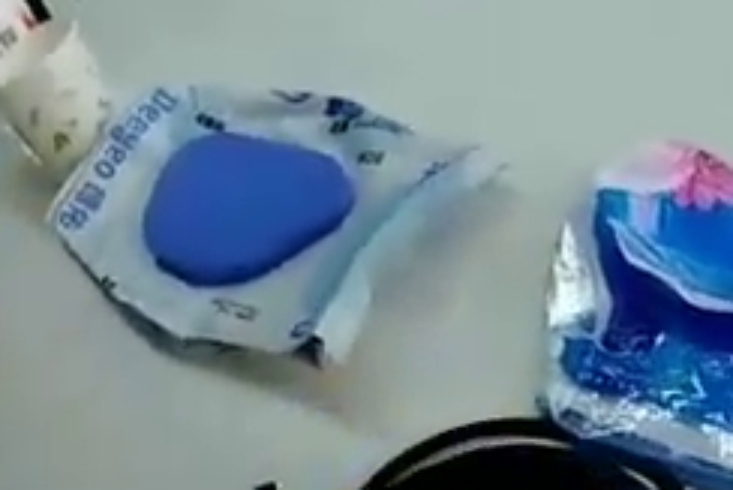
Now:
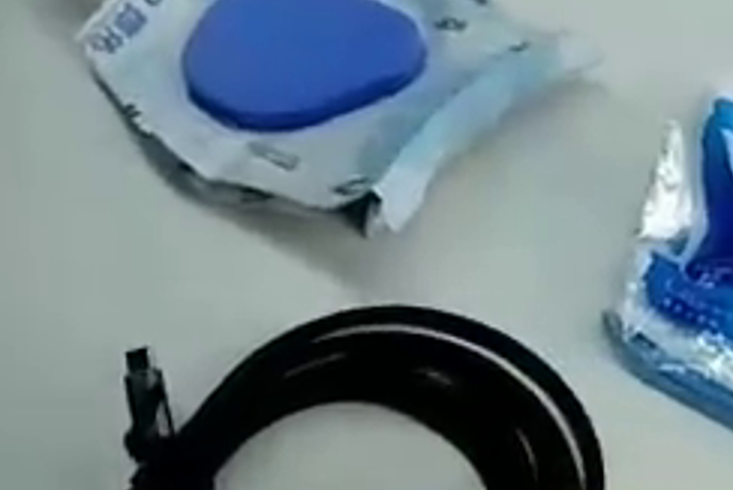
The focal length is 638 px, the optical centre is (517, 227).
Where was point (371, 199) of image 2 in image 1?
[315, 340]
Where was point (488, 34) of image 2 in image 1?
[403, 162]
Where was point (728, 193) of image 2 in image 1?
[623, 272]
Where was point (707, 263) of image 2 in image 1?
[620, 334]
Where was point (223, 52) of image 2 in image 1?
[177, 216]
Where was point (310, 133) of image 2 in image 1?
[263, 282]
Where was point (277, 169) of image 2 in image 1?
[239, 321]
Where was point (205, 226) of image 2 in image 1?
[188, 381]
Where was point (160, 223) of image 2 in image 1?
[151, 381]
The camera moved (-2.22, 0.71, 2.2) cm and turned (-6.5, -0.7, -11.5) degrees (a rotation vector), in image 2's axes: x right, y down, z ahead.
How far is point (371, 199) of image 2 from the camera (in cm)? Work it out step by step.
Same point in image 1: (315, 340)
Lens distortion: too large to triangulate
Depth by eye ~ 15.1 cm
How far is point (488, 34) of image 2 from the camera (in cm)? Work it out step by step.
Same point in image 1: (403, 162)
Lens distortion: small
Corrected for the turn = (403, 162) rotated by (6.5, 0.7, 11.5) degrees = (432, 67)
Parallax in x = 432 - 488 = -56 px
Pixels from centre = 432 - 517 = -85 px
Depth = (focal length * move right - pixels from centre * move ahead) / parallax = (638 * (-2.22) - (-85) * 2.2) / (-56) = (-1416.36 - (-187)) / (-56) = -1229.36 / (-56) = 22.0 cm
